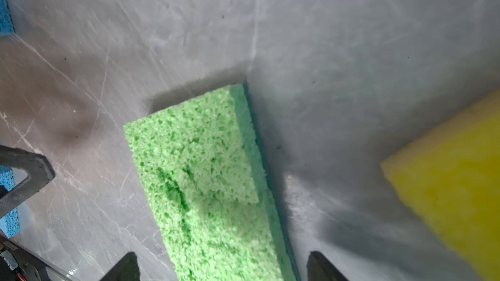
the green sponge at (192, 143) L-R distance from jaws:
13 mm left
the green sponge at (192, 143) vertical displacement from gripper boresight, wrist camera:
40 mm up
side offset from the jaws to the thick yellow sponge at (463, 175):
71 mm right
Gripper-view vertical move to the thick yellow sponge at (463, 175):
Up
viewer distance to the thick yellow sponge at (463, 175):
62 mm
